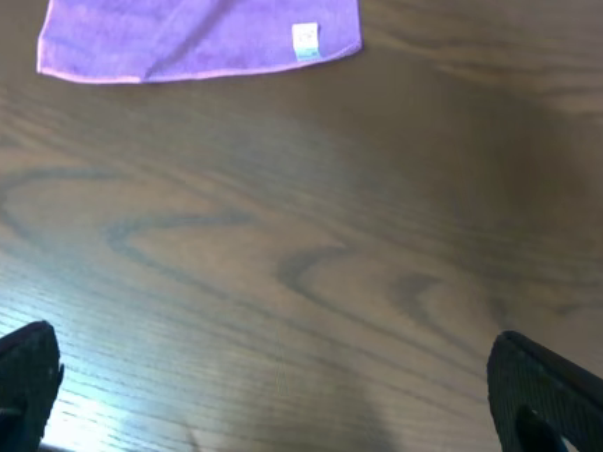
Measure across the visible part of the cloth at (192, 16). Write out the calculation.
Actual span ≈ 26.5 cm
Edges: (46, 16), (358, 16)
Span in the image = 358 - 46 = 312 px
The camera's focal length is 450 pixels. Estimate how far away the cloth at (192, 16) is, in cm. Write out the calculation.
Depth = focal length · actual span / span in the image = 450 · 26.5 / 312 = 38.2 cm
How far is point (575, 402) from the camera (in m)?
0.067
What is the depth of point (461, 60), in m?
0.401
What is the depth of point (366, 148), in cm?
37.8
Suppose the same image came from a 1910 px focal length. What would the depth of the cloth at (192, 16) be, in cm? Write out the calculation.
Depth = focal length · actual span / span in the image = 1910 · 26.5 / 312 = 162.2 cm
